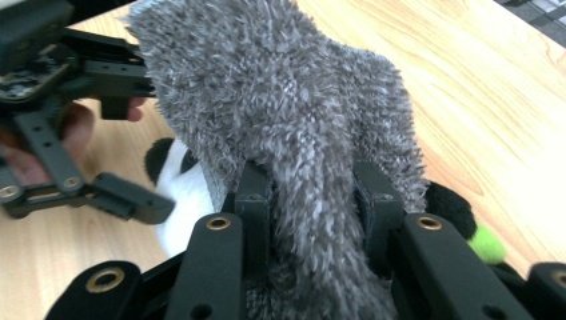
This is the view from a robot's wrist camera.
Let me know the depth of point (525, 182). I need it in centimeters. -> Roughly 23.1 cm.
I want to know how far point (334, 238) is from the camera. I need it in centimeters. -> About 7.3 cm.
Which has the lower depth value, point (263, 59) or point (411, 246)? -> Point (411, 246) is nearer the lens.
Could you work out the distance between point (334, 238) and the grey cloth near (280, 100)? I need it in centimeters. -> It comes to 4.3 cm.
